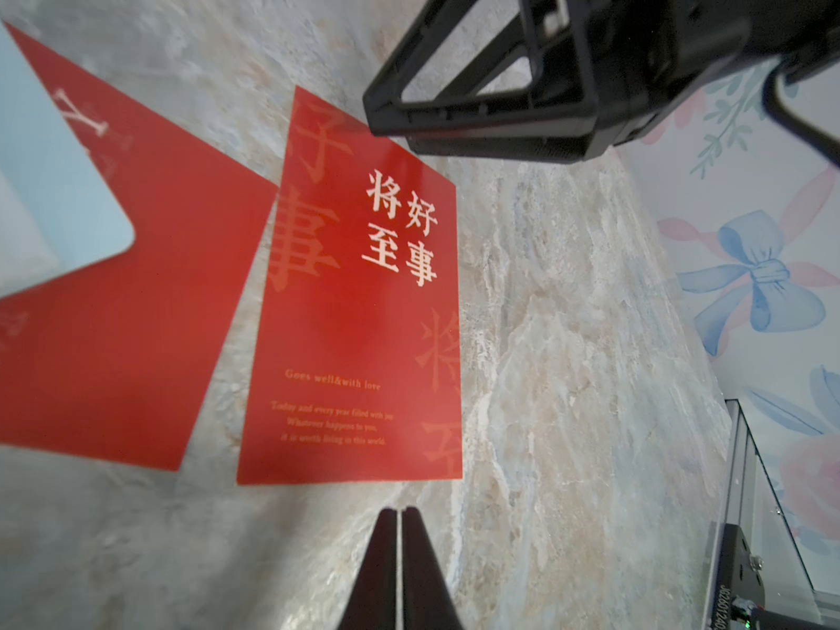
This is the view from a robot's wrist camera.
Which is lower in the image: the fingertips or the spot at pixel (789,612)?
the spot at pixel (789,612)

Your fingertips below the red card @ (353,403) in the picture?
yes

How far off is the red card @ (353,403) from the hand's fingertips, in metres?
0.044 metres

